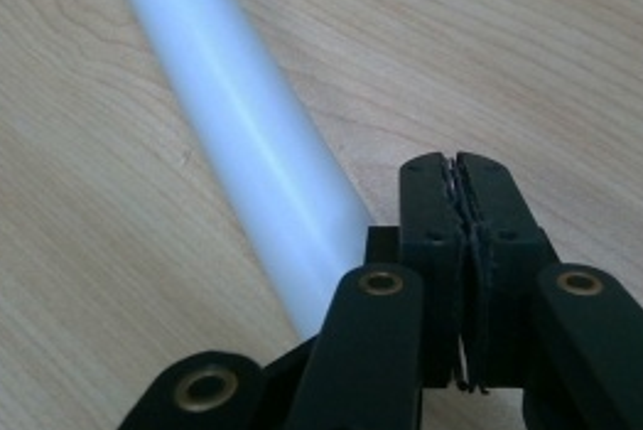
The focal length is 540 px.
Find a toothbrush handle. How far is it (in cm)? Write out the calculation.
Position in the image: (227, 99)
Edge pixels: (185, 109), (273, 64)
Apparent span = √((273 − 185)² + (109 − 64)²) = 99 px
Physical span ≈ 2.4 cm
Distance = focal length × physical span / apparent span = 540 × 2.4 / 99 = 13.1 cm
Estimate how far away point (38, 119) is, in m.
0.14
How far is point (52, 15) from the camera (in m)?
0.16
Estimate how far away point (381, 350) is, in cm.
5.8
